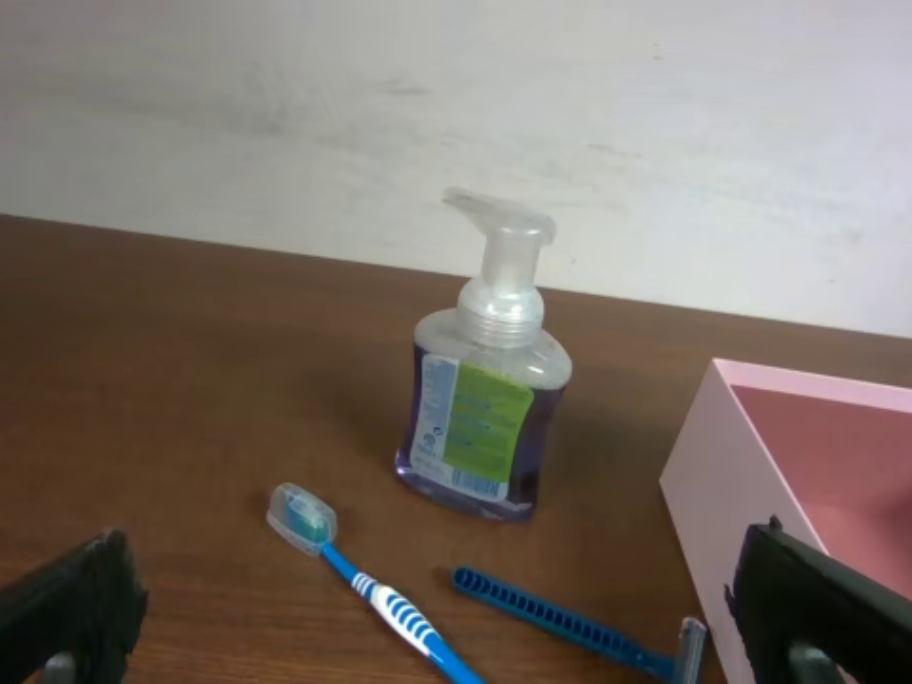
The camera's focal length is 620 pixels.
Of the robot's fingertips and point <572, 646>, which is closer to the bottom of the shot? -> point <572, 646>
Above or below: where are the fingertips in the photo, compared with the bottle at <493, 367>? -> below
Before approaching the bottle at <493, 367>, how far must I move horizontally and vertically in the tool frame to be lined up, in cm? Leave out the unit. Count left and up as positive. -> -2.4, -6.6
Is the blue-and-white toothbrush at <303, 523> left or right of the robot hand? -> left
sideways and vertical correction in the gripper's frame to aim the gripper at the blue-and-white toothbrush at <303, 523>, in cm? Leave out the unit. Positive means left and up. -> 6.8, -13.8
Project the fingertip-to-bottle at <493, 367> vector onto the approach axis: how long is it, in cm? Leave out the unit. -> 18.6
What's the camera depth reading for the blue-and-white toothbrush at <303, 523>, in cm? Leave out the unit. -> 29.9
